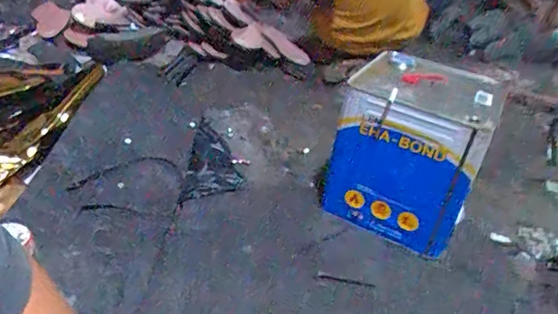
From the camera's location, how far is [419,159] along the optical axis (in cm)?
72.2

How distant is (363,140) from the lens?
0.769 metres

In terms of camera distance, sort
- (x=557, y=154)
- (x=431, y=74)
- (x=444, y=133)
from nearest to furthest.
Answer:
(x=444, y=133) → (x=431, y=74) → (x=557, y=154)

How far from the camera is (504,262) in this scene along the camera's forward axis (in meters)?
0.831

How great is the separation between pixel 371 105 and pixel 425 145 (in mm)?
110

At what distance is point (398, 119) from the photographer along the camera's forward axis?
0.733 m

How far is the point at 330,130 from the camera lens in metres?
0.796

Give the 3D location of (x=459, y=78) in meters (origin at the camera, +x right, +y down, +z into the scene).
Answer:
(0.323, -0.140, 0.813)

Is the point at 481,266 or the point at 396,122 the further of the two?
the point at 481,266

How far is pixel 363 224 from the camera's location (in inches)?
32.36

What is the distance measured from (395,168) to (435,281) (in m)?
0.248

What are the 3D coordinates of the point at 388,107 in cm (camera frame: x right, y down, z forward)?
(17.6, -7.9, 72.6)

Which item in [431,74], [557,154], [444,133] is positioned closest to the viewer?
[444,133]

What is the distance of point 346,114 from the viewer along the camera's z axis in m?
0.754

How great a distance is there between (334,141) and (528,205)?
0.568 metres

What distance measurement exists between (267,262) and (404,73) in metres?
0.441

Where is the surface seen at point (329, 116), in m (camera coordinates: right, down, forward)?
(0.086, -0.069, 0.777)

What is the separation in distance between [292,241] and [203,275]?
19.1 cm

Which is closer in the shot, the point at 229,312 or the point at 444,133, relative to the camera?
the point at 444,133

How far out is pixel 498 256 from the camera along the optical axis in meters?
0.841

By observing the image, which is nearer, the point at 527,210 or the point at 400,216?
the point at 400,216

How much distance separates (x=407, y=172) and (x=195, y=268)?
44.2 cm

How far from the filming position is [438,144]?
2.272ft
